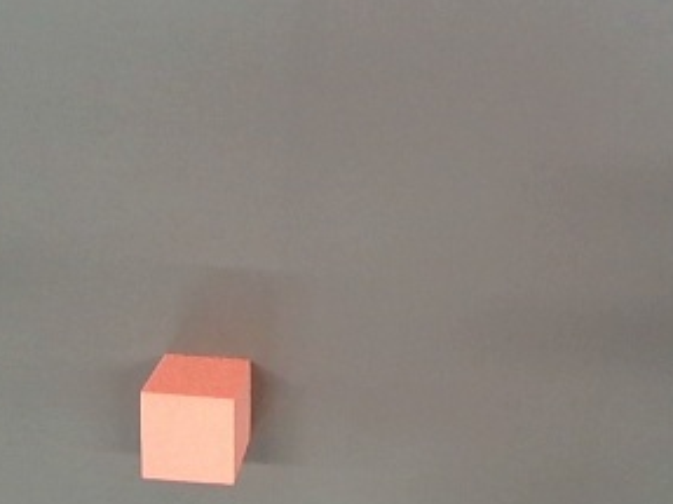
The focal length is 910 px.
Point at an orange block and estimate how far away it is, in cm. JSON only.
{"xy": [195, 420], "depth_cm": 58.2}
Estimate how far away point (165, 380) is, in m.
0.598
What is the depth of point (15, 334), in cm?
62.6
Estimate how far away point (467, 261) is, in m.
0.606
